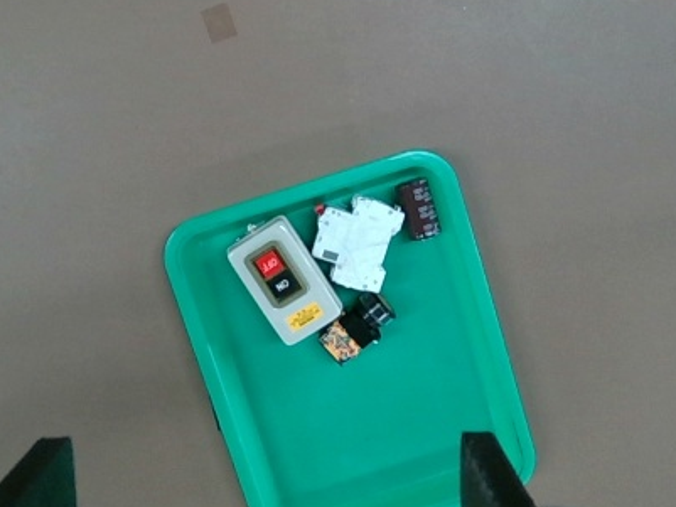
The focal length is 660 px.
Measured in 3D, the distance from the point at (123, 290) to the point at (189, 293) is 6.8 cm.
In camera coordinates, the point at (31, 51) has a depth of 53.3 cm.
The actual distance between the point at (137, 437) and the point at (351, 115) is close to 35.4 cm.
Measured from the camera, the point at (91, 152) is 55.4 cm away.
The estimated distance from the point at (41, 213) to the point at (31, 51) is 14.0 cm.
